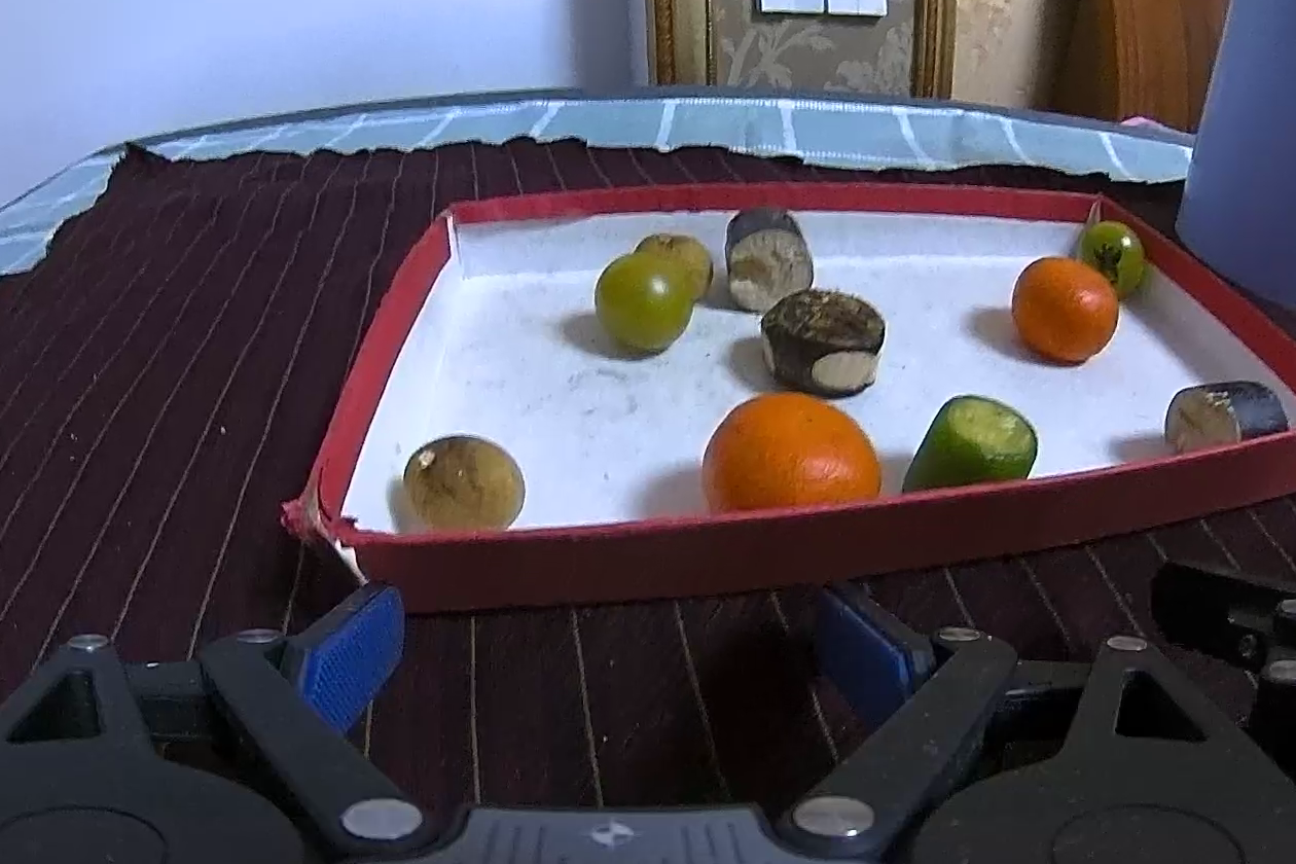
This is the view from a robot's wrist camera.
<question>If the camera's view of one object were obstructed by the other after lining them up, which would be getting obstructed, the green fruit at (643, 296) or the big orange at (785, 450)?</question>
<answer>the green fruit</answer>
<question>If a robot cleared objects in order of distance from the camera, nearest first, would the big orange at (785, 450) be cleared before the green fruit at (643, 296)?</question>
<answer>yes</answer>
